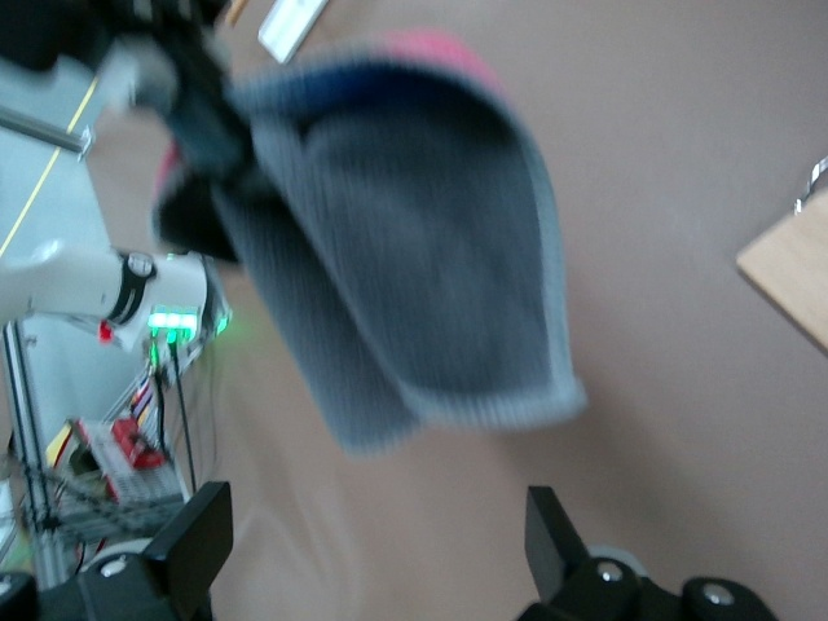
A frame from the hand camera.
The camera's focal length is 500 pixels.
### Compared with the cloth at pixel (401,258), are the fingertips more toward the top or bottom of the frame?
bottom

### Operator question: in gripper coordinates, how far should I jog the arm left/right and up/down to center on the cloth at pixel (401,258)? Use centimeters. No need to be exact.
right 1 cm / up 8 cm

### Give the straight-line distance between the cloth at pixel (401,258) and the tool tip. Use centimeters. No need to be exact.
8 cm

